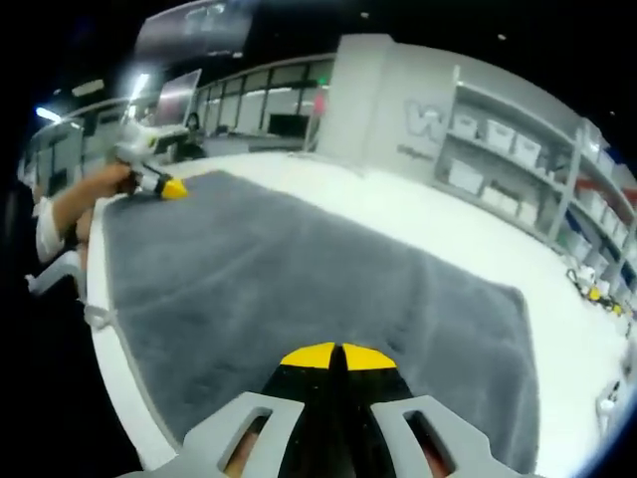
Pixel (x=440, y=301) — depth? Answer in a sentence. Answer: The distance from the camera to pixel (x=440, y=301) comes out to 19.0 centimetres.
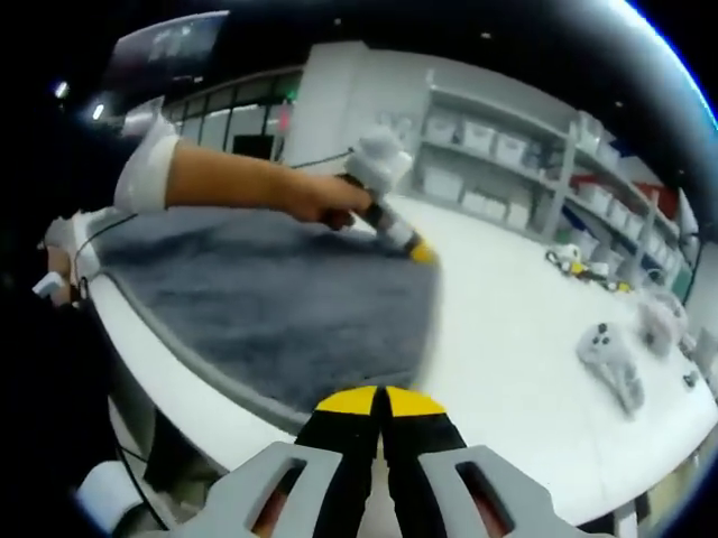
Pixel (x=277, y=91) — depth? Answer in a sentence. Answer: The distance from the camera to pixel (x=277, y=91) comes out to 273.3 centimetres.
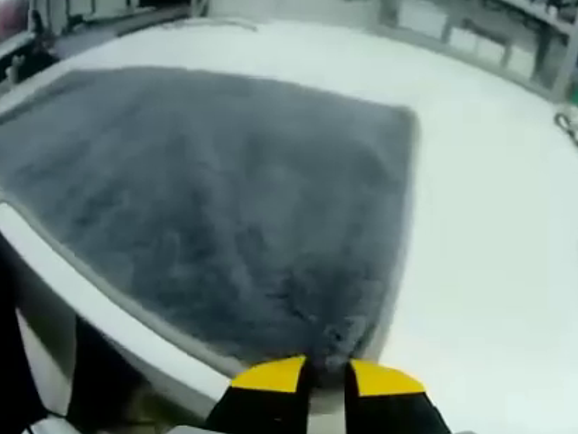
Pixel (x=474, y=118) — depth? Answer in a sentence. Answer: The distance from the camera to pixel (x=474, y=118) comes out to 38.3 centimetres.
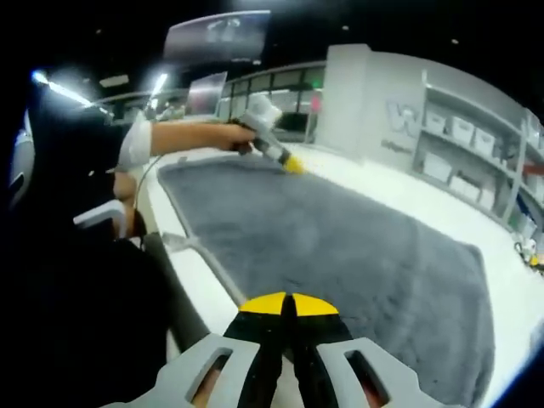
Pixel (x=351, y=104) — depth? Answer in a sentence. Answer: The distance from the camera to pixel (x=351, y=104) comes out to 225.6 centimetres.
